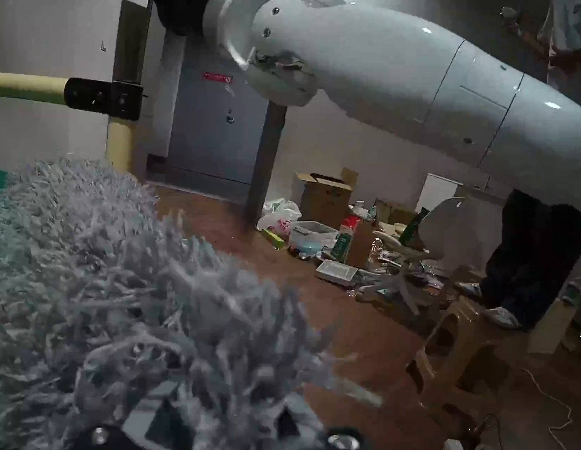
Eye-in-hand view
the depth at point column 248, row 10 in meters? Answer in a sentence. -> The distance from the camera to point column 248, row 10 is 0.33 m.
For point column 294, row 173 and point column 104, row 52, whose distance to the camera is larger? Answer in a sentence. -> Between point column 294, row 173 and point column 104, row 52, the greater distance from the camera belongs to point column 294, row 173.
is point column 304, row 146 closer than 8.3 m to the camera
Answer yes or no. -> Yes
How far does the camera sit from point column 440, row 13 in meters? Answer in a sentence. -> The range from the camera to point column 440, row 13 is 3.66 m.
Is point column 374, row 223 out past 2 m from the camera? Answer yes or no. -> Yes
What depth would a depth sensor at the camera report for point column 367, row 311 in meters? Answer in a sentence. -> Measured from the camera, point column 367, row 311 is 2.14 m away.
